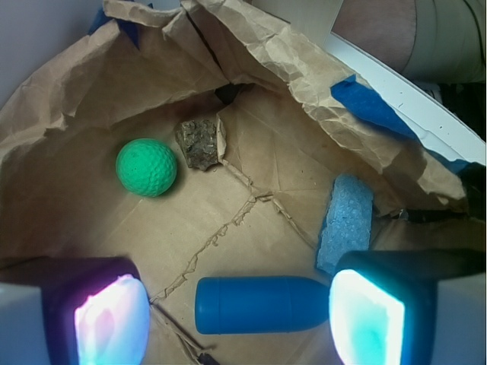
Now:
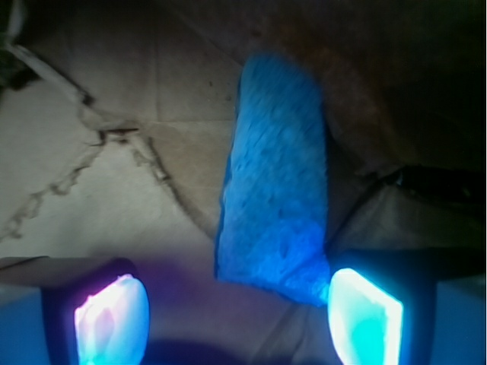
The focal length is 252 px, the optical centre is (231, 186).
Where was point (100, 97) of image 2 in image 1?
[255, 181]
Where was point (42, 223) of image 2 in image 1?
[228, 239]
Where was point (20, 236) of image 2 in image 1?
[217, 244]
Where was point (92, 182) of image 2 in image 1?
[251, 219]
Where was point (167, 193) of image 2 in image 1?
[286, 224]
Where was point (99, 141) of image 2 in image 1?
[254, 200]
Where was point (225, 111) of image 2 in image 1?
[311, 185]
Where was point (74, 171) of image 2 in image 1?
[243, 214]
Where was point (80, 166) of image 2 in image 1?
[245, 212]
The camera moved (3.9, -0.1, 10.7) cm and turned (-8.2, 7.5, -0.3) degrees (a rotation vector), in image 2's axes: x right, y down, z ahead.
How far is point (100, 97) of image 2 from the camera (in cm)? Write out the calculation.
Match in image 1: (255, 181)
Lens distortion: small
Corrected for the turn = (255, 181) rotated by (8.2, -7.5, 0.3) degrees = (222, 145)
Disparity in x = 222 - 100 = 122 px
Pixels from centre = 222 - 231 = -9 px
Depth = (focal length × move right - pixels from centre × move ahead) / disparity = (252 × 3.9 - (-9) × 10.7) / 122 = (982.8 - (-96.3)) / 122 = 1079.1 / 122 = 8.8 cm
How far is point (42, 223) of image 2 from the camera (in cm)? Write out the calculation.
Match in image 1: (228, 239)
Lens distortion: too large to triangulate
Estimated depth ≈ 8.4 cm
